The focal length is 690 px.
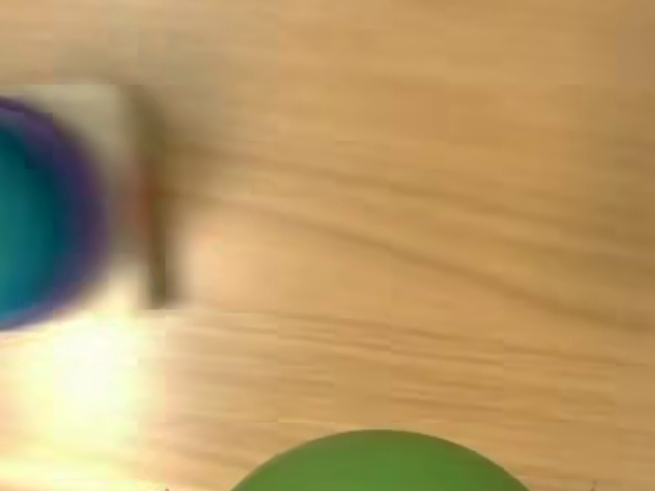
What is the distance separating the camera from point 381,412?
10.29 inches

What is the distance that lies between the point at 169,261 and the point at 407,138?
9.9 cm

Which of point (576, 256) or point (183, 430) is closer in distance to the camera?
point (576, 256)

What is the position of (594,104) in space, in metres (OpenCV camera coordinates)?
(0.094, -0.050, 0.237)

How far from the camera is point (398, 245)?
0.25 m

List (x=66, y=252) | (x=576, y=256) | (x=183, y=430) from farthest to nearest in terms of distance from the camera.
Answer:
1. (x=183, y=430)
2. (x=576, y=256)
3. (x=66, y=252)

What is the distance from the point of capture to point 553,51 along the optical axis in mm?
236

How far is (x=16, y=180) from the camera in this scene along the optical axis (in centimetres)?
20.0

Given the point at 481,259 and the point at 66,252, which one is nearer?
the point at 66,252

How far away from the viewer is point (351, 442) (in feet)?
0.28

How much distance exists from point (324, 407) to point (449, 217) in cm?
8.8

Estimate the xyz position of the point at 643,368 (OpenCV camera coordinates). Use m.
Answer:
(0.120, 0.047, 0.249)

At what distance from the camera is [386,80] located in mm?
243

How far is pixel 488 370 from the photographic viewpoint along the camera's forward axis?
25.5 cm

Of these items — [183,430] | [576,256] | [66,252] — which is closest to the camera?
[66,252]

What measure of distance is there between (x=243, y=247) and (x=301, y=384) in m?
0.06

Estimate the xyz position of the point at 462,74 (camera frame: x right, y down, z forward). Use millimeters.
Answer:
(47, -60, 240)

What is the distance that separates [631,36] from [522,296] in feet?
0.32

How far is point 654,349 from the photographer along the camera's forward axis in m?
0.25

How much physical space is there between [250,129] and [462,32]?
82mm

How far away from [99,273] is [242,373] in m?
0.07

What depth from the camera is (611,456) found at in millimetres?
255

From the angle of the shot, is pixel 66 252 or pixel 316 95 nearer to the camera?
pixel 66 252
